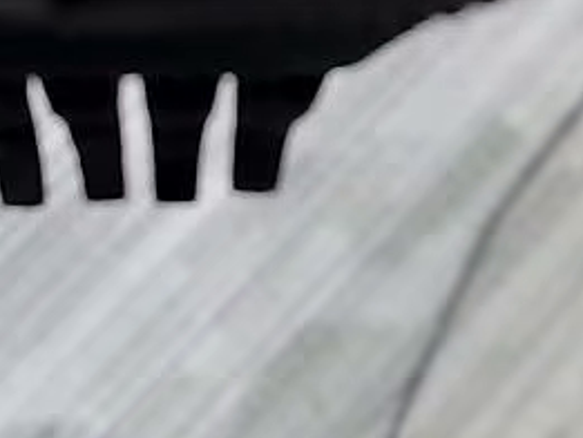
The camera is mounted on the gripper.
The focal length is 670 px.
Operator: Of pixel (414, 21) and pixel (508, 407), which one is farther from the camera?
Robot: Pixel (508, 407) is the farther one.
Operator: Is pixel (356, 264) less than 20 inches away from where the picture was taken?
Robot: no
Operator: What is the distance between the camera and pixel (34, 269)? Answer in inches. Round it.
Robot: Depth: 24 inches.
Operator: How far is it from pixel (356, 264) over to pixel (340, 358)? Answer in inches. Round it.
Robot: ~4 inches
